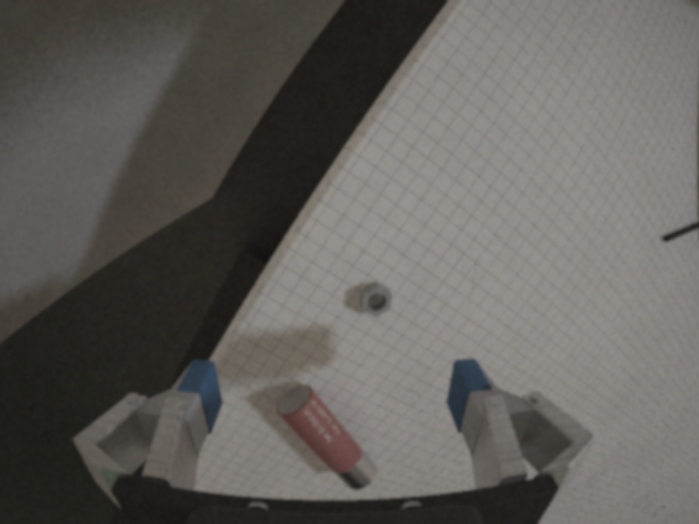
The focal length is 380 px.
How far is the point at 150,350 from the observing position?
3.801 feet

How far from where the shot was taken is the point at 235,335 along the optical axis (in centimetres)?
17.0

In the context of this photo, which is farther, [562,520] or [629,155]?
[562,520]

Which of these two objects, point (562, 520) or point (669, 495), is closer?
point (562, 520)

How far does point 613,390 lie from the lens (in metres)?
0.220

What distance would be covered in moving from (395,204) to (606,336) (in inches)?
6.65

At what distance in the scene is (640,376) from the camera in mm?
221

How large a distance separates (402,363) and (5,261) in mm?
274

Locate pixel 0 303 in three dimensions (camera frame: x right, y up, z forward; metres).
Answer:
(-0.266, -0.032, 0.200)

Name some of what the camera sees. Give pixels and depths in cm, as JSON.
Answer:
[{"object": "battery", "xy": [326, 437], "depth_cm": 17.0}, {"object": "nut", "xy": [380, 304], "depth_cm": 17.1}]

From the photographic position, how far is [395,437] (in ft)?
0.659

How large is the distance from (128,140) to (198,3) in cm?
14.2

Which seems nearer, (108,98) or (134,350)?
(108,98)

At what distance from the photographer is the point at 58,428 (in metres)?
1.222

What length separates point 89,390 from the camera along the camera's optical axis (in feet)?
3.873

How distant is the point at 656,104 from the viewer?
0.160m

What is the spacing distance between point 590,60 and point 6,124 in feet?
1.007

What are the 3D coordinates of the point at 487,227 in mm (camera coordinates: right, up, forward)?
(65, 16, 169)
